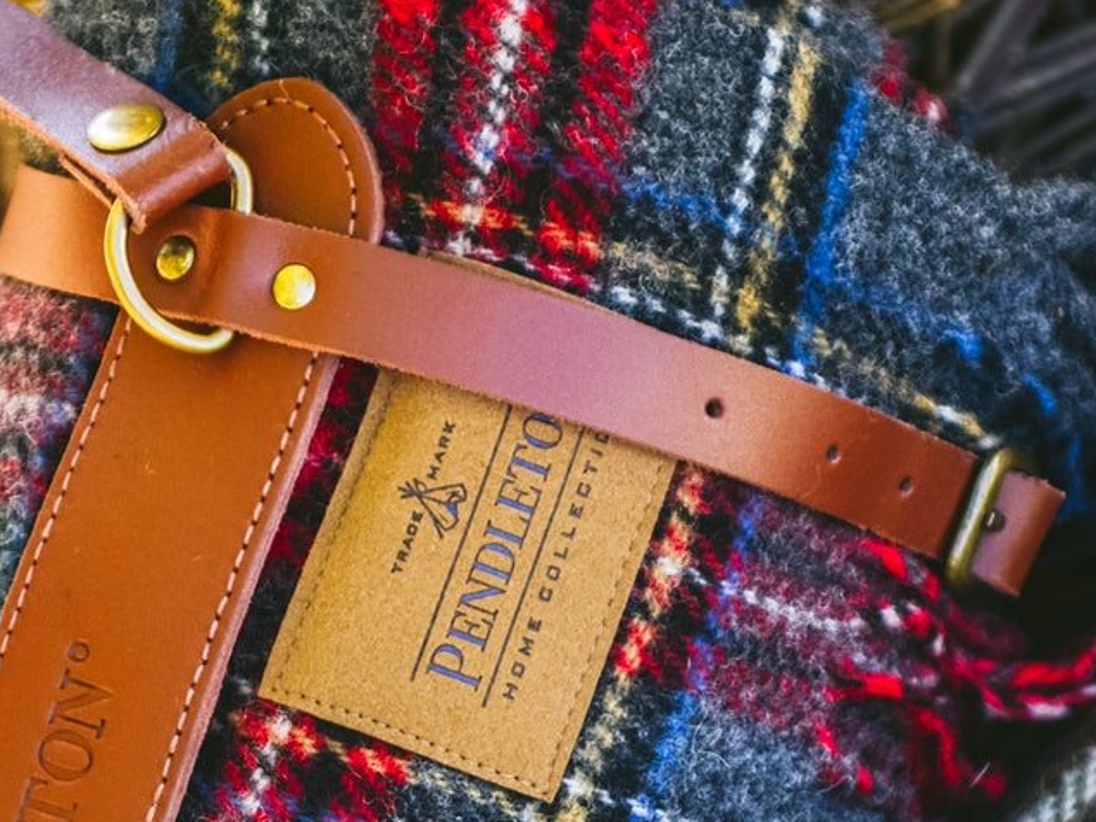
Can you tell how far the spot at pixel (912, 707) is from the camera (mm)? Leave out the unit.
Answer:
591
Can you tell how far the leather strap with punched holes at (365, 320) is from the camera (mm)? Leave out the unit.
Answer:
562
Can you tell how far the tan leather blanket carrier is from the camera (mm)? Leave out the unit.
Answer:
563
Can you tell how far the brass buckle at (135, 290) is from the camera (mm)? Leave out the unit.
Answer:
568
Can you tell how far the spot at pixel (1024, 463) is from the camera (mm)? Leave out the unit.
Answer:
596
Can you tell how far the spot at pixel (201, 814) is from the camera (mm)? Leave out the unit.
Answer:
563
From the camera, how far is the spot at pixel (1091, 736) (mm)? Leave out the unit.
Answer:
602
